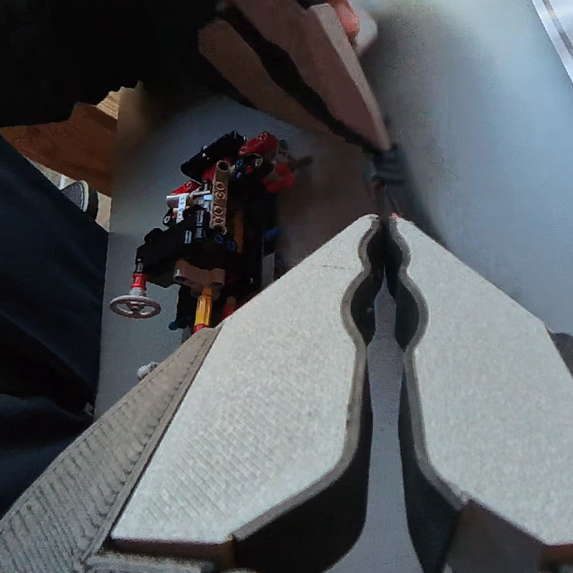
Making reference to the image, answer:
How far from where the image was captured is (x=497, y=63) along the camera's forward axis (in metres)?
0.245

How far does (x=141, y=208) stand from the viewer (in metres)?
0.462

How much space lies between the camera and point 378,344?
0.241m

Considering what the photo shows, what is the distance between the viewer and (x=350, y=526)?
75 millimetres

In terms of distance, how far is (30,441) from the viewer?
353 mm
